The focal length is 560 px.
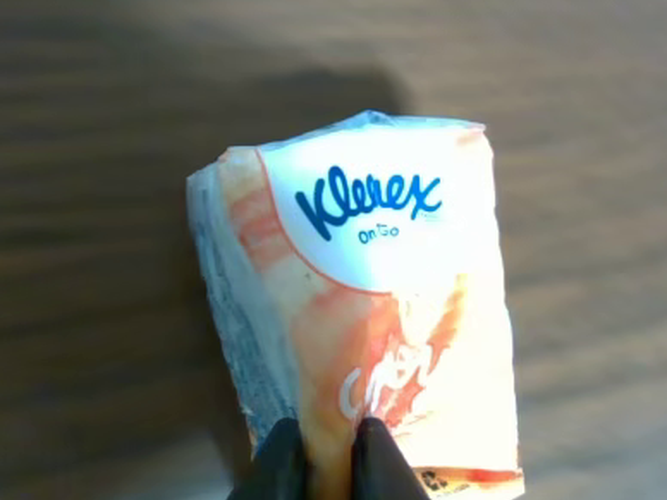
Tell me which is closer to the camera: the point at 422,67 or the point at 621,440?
the point at 422,67

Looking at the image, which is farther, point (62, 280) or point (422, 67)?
point (422, 67)

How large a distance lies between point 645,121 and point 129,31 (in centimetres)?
14.5

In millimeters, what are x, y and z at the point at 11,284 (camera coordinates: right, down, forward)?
(-54, 6, 92)

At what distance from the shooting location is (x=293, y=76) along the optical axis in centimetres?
11.7

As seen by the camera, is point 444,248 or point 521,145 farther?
point 521,145

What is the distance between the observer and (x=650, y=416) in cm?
16.1

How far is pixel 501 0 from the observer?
0.144 metres

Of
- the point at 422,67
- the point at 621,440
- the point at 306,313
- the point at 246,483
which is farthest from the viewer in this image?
the point at 621,440

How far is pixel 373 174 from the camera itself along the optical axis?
3.89 inches

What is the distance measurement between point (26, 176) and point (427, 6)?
96 millimetres

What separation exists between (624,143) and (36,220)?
153 millimetres

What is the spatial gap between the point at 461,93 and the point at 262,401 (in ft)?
0.287

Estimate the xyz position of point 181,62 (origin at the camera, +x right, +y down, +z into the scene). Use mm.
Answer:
(-29, -36, 107)

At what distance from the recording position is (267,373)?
0.093 m

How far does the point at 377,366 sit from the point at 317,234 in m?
0.025

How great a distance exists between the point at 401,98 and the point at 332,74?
18 millimetres

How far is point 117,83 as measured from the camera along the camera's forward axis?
101 millimetres

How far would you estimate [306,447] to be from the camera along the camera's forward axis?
85 millimetres

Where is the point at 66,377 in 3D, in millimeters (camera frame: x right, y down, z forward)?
(-46, 22, 95)

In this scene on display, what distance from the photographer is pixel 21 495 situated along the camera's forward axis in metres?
0.091

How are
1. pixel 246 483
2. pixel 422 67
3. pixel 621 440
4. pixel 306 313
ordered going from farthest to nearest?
pixel 621 440 > pixel 422 67 > pixel 306 313 > pixel 246 483

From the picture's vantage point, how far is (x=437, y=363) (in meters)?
0.105
